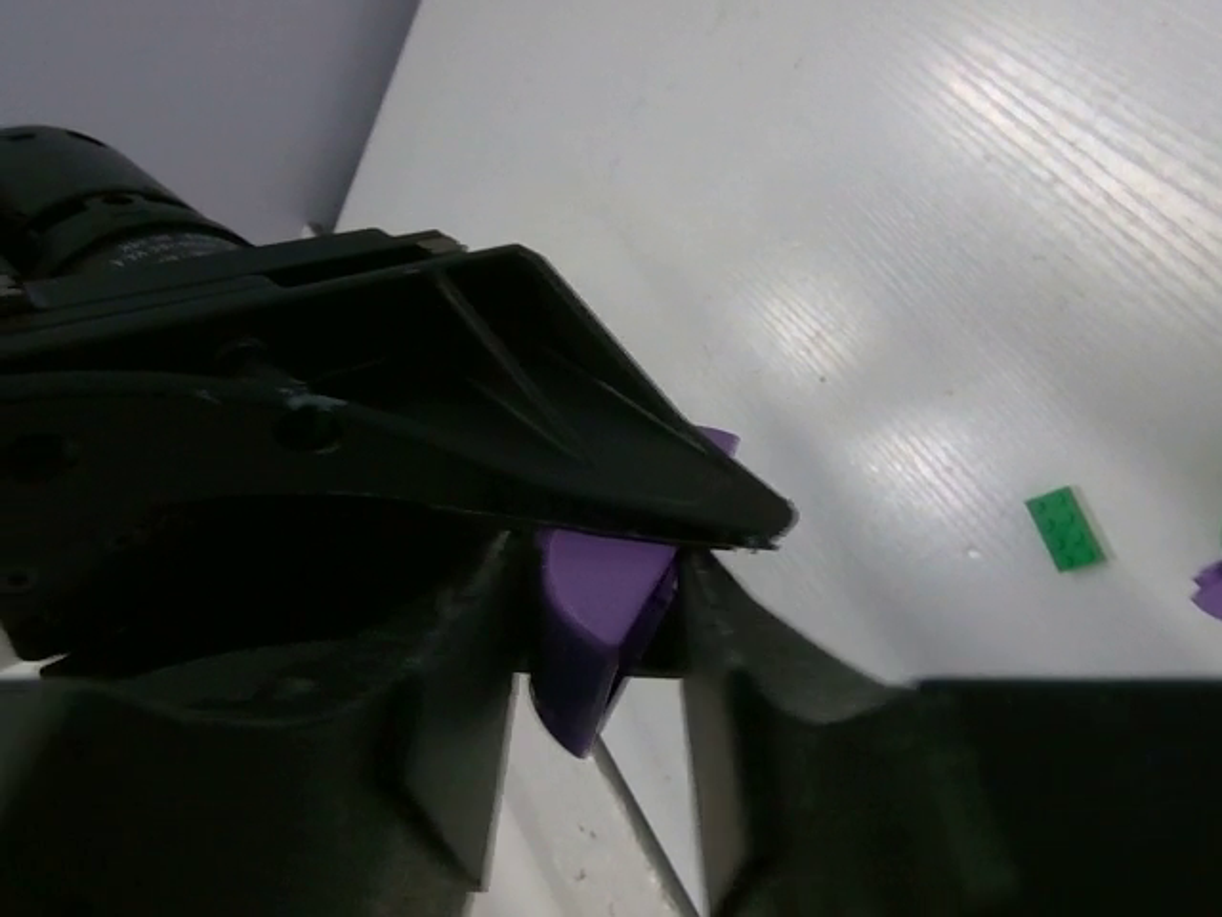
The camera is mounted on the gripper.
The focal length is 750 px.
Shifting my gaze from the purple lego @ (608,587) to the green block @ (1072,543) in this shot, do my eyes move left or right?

Right.

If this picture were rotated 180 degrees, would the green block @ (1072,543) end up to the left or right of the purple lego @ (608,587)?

Left.

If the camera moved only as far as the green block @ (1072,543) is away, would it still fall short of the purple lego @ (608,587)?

No.

